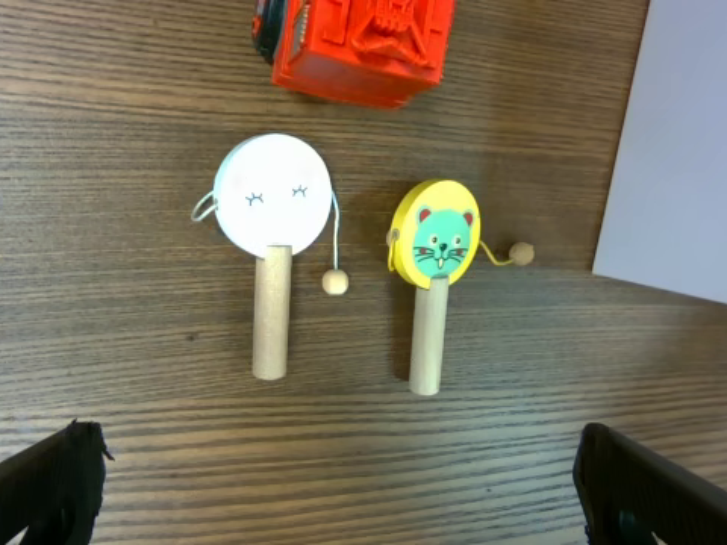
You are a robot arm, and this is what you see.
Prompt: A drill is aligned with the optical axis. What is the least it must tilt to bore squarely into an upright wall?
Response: around 68°

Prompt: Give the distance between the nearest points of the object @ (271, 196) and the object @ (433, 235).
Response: around 2 cm

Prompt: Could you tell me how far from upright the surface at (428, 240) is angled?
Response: around 74°

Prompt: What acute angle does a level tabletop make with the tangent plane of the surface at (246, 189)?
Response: around 7°

